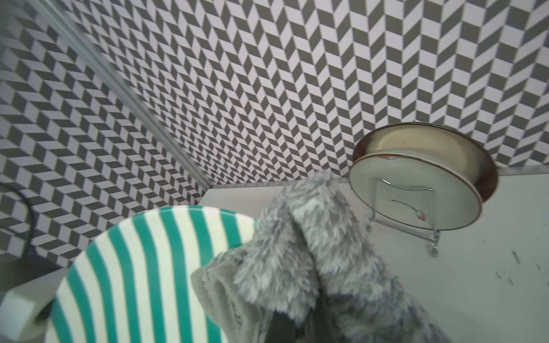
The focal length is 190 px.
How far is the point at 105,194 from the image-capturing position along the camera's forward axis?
0.490 m

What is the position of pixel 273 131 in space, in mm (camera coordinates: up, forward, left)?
(106, 482, 23)

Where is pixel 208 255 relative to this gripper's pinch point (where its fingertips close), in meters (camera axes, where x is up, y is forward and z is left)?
(0.003, 0.028, 0.048)

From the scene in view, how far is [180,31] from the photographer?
36.8cm

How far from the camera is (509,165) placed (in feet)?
1.185

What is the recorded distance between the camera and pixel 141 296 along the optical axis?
0.424 ft

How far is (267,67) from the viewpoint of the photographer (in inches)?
14.74

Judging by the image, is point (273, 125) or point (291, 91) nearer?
point (291, 91)

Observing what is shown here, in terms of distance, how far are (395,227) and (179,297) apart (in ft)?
1.266

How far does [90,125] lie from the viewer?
462mm

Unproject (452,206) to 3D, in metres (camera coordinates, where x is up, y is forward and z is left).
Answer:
(-0.035, 0.244, -0.216)

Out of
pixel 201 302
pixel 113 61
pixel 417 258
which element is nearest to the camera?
pixel 201 302

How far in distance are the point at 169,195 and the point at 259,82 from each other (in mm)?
476

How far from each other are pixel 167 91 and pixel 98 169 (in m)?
0.248

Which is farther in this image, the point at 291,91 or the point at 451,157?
the point at 291,91

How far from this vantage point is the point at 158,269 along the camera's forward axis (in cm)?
12.8

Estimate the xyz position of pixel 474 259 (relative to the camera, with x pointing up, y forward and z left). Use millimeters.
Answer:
(-124, 309, -309)

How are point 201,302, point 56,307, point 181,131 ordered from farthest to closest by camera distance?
point 181,131
point 56,307
point 201,302

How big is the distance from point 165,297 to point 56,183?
51.1cm

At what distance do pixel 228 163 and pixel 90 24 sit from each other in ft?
1.346

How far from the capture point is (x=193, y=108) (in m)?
0.507

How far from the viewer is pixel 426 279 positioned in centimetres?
31.2

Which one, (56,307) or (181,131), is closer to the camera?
(56,307)

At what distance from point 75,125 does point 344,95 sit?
1.968ft

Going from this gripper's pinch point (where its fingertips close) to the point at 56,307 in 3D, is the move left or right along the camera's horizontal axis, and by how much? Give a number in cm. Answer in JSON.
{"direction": "left", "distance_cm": 15.4}

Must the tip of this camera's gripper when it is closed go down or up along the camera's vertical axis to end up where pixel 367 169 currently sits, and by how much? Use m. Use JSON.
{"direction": "up", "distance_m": 0.060}

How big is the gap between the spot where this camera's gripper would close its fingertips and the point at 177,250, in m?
0.077
